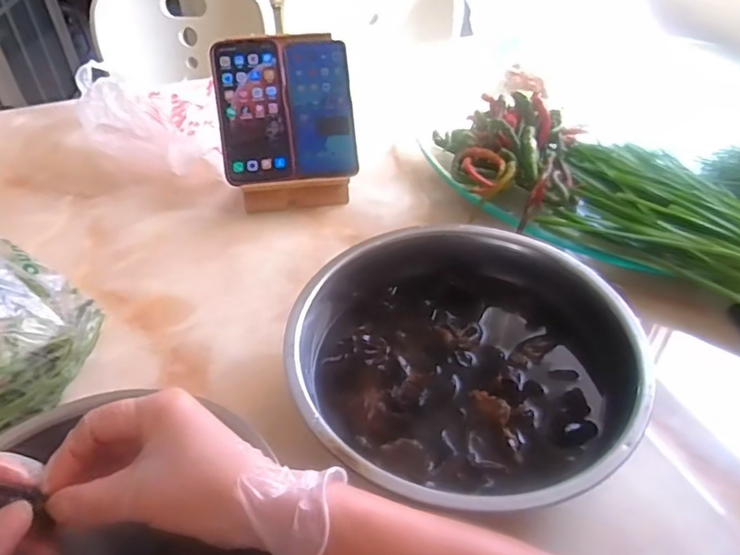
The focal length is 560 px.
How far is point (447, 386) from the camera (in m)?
0.401
